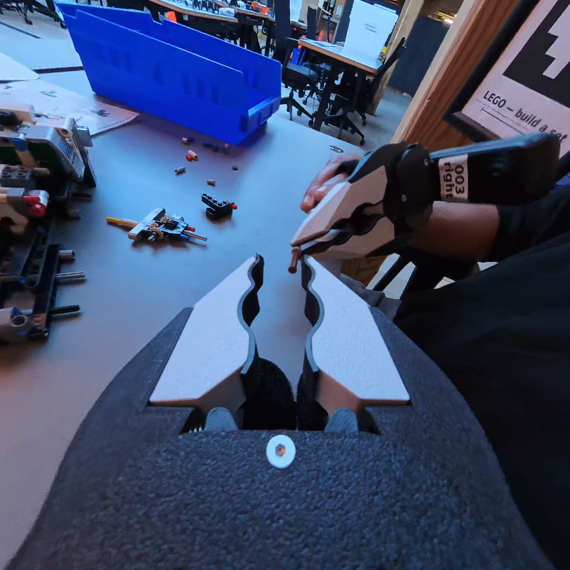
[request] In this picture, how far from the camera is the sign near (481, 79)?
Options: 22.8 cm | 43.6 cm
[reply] 43.6 cm
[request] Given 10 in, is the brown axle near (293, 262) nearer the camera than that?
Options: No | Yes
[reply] Yes
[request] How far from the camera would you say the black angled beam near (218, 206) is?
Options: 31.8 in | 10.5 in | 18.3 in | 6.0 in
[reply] 10.5 in
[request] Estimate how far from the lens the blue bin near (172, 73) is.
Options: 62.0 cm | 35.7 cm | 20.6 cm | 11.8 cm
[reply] 35.7 cm
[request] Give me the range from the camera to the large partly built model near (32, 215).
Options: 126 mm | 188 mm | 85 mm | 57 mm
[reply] 188 mm
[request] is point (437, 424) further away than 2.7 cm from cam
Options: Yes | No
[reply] Yes
